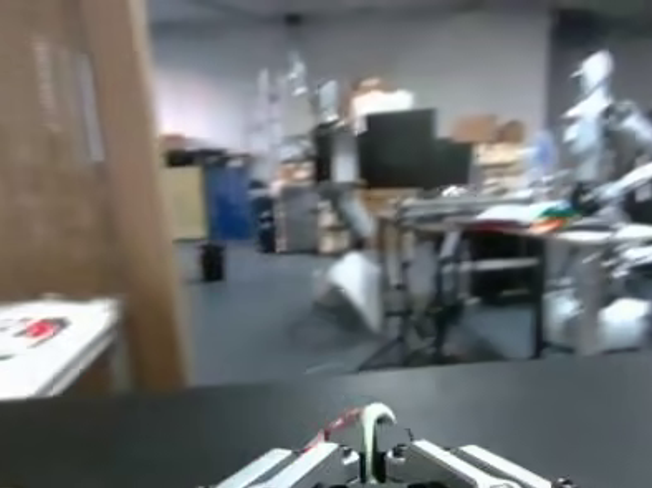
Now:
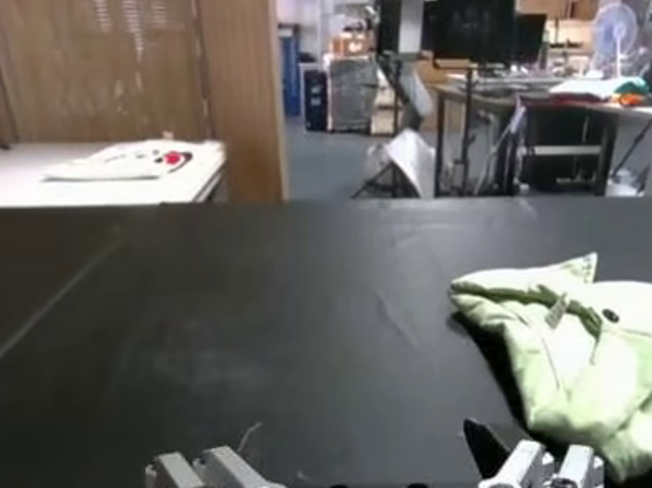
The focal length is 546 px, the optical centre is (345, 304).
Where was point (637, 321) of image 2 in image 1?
out of view
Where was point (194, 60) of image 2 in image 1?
[98, 209]
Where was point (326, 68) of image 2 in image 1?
[275, 194]
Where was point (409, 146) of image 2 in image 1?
[353, 268]
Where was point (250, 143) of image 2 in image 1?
[153, 294]
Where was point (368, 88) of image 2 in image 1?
[312, 213]
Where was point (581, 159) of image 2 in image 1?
[522, 272]
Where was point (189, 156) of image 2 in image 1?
[64, 323]
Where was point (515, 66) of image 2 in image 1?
[447, 190]
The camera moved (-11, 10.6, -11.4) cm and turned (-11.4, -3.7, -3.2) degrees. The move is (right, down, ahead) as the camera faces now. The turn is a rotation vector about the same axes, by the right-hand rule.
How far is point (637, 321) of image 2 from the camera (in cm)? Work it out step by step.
Match in image 1: out of view, so can't triangulate
Estimated depth ≈ 36.8 cm
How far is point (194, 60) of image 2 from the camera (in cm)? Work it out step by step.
Match in image 1: (98, 209)
Lens distortion: small
With the camera's turn undone = (98, 209) rotated by (11.4, 3.7, 3.2) degrees = (135, 82)
Shift in x = 135 − 194 = -59 px
Pixels from centre = 135 − 345 = -210 px
Depth = (focal length × move right − pixels from centre × move ahead) / shift = (546 × (-11) − (-210) × (-11.4)) / (-59) = (-6006 − 2394) / (-59) = -8400 / (-59) = 142.4 cm
